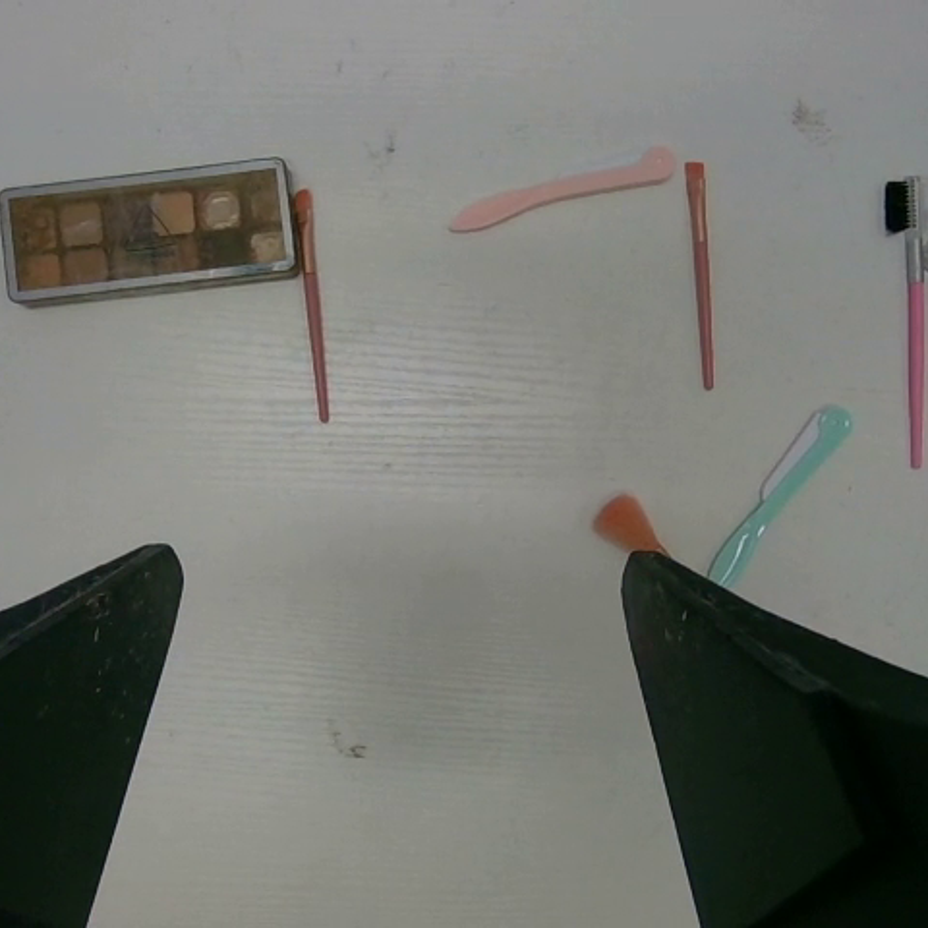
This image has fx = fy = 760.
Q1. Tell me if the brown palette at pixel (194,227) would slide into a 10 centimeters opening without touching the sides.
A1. yes

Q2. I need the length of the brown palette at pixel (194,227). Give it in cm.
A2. approximately 12.8 centimeters

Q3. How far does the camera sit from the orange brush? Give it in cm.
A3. approximately 33.9 centimeters

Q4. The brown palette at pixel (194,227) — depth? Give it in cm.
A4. approximately 33.4 centimeters

